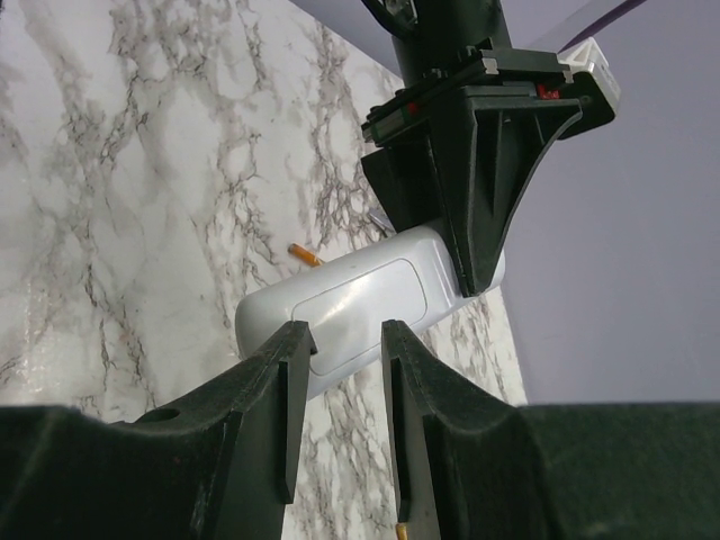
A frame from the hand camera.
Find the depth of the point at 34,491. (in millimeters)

31 millimeters.

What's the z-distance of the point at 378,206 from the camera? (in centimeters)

59 centimeters.

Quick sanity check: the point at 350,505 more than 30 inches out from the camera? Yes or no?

No.

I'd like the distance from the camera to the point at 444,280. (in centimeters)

19 centimeters.

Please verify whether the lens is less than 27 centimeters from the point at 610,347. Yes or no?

No.

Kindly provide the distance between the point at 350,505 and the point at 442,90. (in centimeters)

36 centimeters.

